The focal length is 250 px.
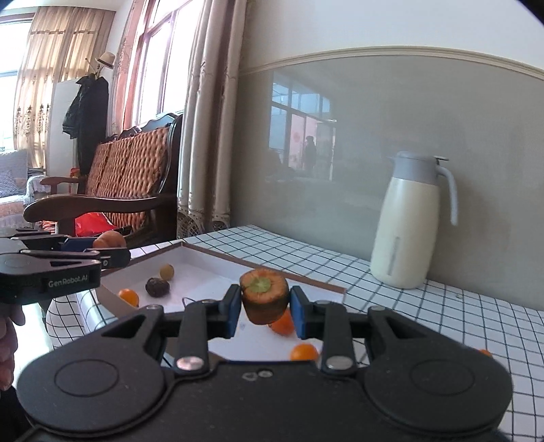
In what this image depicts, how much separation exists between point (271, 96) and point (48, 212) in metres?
0.791

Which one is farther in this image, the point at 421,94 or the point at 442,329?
the point at 421,94

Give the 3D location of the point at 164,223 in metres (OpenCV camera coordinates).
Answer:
(-0.387, -0.032, 0.913)

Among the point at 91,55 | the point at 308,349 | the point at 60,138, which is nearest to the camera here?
the point at 308,349

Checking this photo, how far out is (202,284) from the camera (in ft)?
1.390

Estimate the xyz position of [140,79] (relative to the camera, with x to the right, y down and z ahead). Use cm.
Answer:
(-104.9, -127.0, 164.3)

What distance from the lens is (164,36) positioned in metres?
1.354

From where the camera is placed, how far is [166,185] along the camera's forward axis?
0.911 m

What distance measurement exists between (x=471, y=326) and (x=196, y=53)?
1.090 m

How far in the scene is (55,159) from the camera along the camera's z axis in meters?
2.090

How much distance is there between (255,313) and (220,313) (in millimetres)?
33

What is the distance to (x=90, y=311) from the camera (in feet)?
0.997

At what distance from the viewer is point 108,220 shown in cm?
122.4

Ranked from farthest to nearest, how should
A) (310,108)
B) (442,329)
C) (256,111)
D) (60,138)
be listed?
(60,138), (256,111), (310,108), (442,329)

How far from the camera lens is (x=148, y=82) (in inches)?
61.85

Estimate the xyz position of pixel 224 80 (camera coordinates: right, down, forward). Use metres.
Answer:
(-0.137, -0.501, 0.727)

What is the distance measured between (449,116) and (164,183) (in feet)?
3.108

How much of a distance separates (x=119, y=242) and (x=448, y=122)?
0.647m

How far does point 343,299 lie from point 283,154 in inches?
20.38

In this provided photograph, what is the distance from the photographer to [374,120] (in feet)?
1.791

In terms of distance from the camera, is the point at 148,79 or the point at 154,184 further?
the point at 148,79

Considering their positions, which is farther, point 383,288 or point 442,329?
point 383,288

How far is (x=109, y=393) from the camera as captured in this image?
0.129ft
